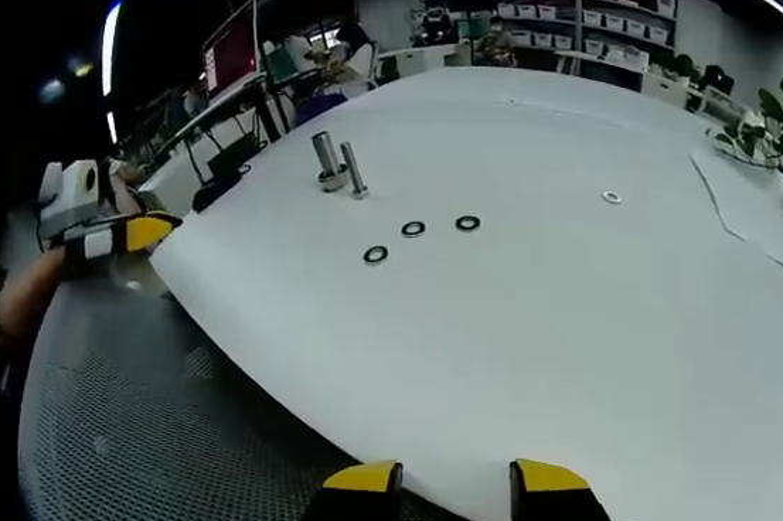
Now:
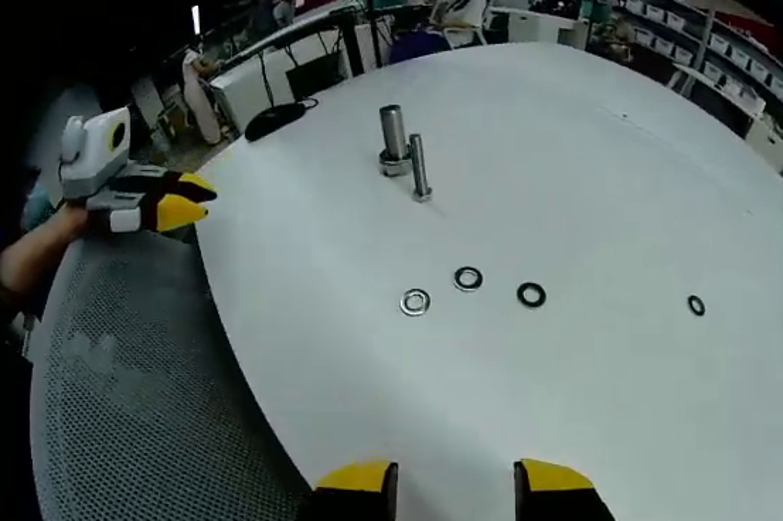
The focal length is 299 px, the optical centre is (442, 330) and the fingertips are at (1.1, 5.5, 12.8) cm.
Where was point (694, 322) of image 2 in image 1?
[616, 209]
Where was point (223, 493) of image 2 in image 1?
[221, 483]
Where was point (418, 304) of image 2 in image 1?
[377, 256]
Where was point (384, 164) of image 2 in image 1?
[324, 182]
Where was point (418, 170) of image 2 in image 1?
[353, 171]
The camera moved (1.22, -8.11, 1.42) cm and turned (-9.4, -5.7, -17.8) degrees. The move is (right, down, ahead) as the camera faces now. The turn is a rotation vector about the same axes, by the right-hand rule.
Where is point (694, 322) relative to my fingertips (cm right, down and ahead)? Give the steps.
Match in image 1: (616, 209)
Lens distortion: too large to triangulate
Depth ≈ 17.5 cm
Right of the camera ≈ 20.0 cm
Down from the camera ≈ -0.7 cm
Offset = (right, down, depth) − fingertips = (20.0, -0.7, 17.5) − (1.1, 5.5, 12.8) = (18.9, -6.2, 4.7) cm
Is that point where the fingertips would close? no
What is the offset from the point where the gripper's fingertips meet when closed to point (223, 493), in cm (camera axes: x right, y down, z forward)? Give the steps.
Match in image 1: (221, 483)
Lens distortion: too large to triangulate
Depth ≈ 13.8 cm
Right of the camera ≈ -14.9 cm
Down from the camera ≈ 11.0 cm
Offset = (right, down, depth) − fingertips = (-14.9, 11.0, 13.8) − (1.1, 5.5, 12.8) = (-16.0, 5.5, 1.0) cm
Is that point where the fingertips would close? no
